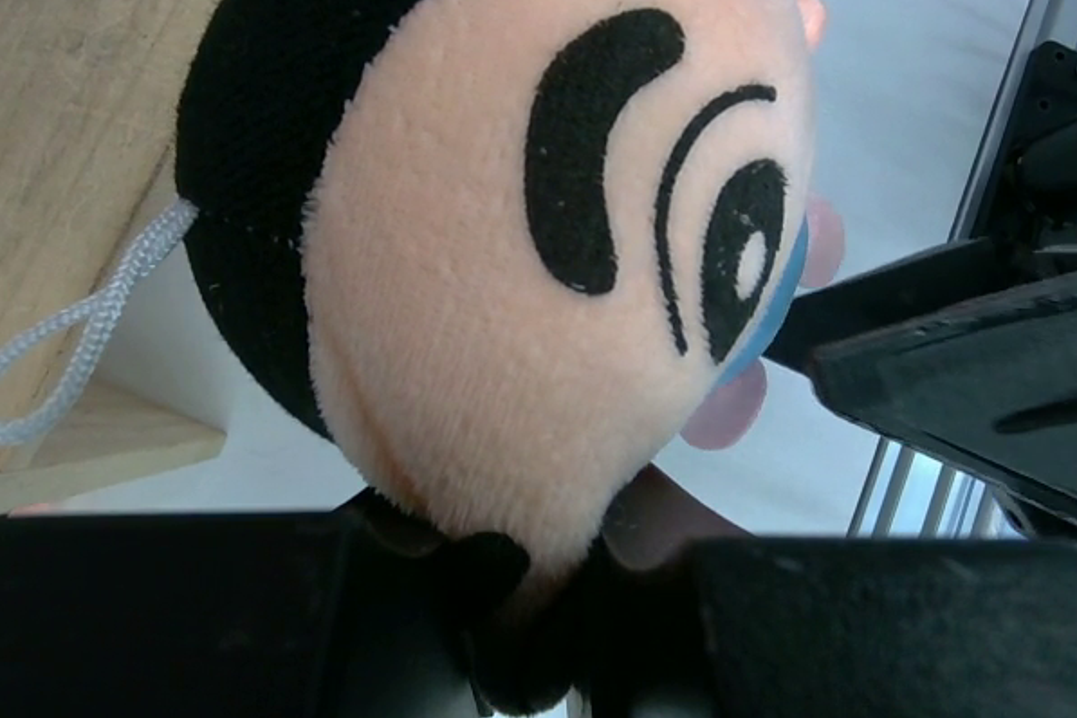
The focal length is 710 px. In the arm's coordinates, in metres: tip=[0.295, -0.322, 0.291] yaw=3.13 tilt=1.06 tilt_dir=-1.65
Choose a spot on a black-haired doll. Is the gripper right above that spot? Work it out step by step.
Black-haired doll: pixel (534, 230)
Where the gripper would land: (529, 392)
Gap right in the image ≈ -0.007 m
Gap up in the image ≈ 0.011 m
Image right, in the arm's axes = (cos(yaw), sin(yaw)) = (cos(3.13), sin(3.13)) = (-1.000, 0.012)
Image up, in the arm's axes = (-sin(yaw), cos(yaw)) = (-0.012, -1.000)
Move = gap right * image right + gap up * image up = -0.007 * (-1.000, 0.012) + 0.011 * (-0.012, -1.000) = (0.007, -0.011) m
New position = tip + move = (0.295, -0.322) + (0.007, -0.011) = (0.302, -0.333) m
Length of the move = sqrt(0.007^2 + (-0.011)^2) = 0.013 m
Lined up (within 0.02 m)? 0.013 < 0.02, so yes
